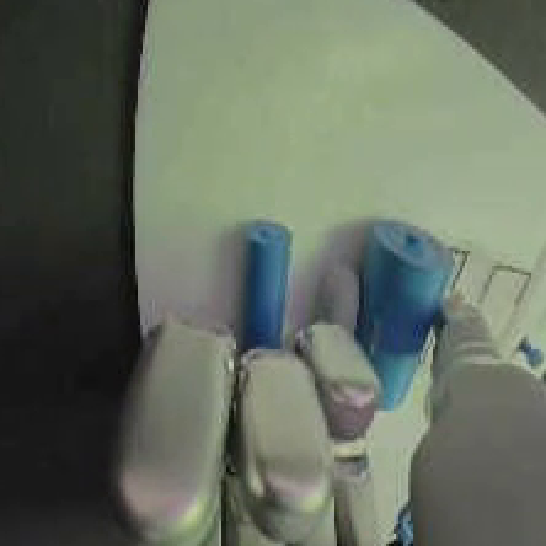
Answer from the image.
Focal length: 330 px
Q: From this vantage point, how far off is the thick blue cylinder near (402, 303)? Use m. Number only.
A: 0.111
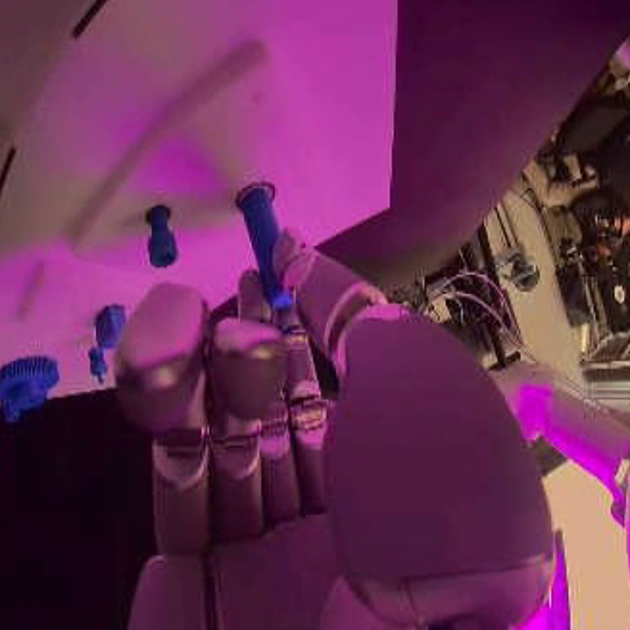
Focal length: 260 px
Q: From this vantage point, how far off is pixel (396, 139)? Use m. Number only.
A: 0.148
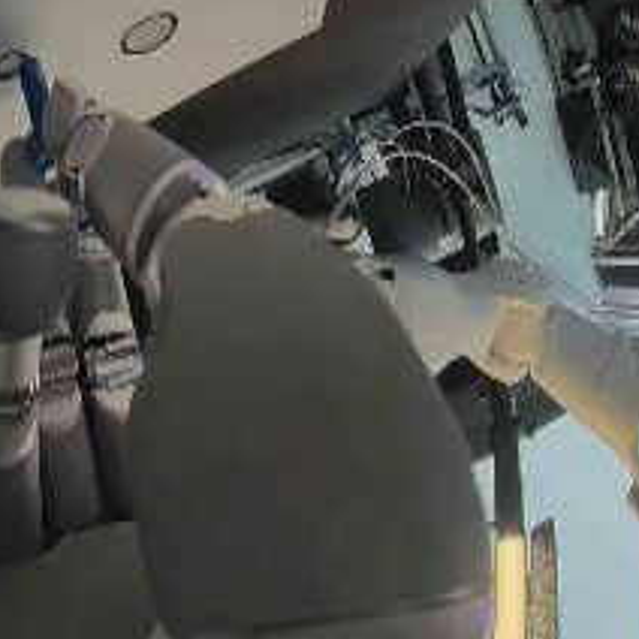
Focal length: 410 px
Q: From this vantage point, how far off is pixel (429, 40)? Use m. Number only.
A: 0.395
